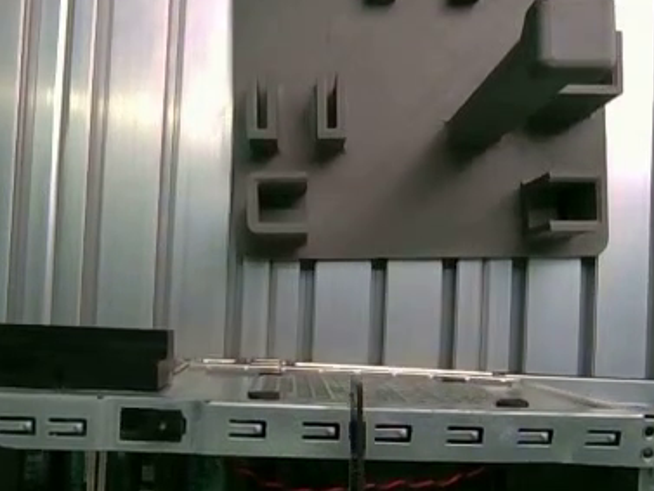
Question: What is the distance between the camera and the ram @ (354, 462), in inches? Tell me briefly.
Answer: I'd estimate 7.4 inches.

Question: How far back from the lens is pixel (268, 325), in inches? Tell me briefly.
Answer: About 14.7 inches.

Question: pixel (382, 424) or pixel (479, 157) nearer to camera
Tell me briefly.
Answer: Pixel (382, 424) is nearer the lens.

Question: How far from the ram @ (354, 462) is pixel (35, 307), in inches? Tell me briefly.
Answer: About 9.7 inches, straight-line.

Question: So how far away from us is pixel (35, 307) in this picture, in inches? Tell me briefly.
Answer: About 14.5 inches from the camera.

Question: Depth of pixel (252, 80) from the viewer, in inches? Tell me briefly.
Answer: Approximately 15.0 inches.

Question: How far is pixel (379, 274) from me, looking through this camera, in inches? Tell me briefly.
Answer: The camera is 15.1 inches from pixel (379, 274).

